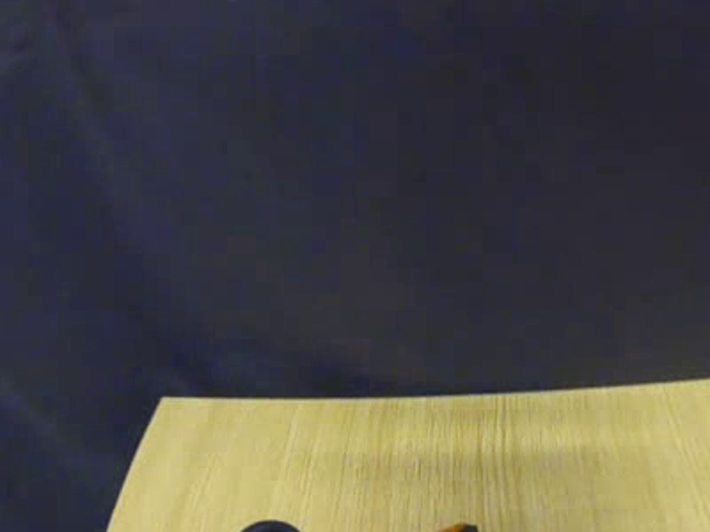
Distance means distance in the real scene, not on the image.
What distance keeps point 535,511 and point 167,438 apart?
295 millimetres

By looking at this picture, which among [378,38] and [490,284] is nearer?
[378,38]

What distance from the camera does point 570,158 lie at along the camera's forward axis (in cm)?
24.0

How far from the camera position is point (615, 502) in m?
0.28

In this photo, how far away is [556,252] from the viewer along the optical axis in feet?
0.91

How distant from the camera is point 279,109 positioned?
0.26m

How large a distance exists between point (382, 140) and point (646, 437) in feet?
0.85

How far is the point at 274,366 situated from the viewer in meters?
0.39

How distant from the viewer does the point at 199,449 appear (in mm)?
411

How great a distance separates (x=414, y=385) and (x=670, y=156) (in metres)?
0.24

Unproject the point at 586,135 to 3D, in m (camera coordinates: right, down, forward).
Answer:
(0.098, -0.067, 0.231)

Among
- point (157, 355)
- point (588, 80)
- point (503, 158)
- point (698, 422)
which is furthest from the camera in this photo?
point (157, 355)

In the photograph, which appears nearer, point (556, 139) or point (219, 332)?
point (556, 139)

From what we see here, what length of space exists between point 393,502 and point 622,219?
235 mm

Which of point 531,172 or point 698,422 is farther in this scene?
point 698,422

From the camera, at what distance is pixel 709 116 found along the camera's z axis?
207mm

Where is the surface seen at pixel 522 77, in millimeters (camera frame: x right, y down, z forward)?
(64, -91, 221)

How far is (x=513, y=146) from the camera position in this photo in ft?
0.80

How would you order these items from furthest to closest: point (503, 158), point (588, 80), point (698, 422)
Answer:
point (698, 422)
point (503, 158)
point (588, 80)

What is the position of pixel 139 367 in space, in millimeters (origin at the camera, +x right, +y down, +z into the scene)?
(-175, 79, 415)

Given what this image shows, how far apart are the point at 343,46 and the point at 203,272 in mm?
169

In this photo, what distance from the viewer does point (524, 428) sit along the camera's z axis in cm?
34.6

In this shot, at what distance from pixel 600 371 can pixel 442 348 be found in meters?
0.11
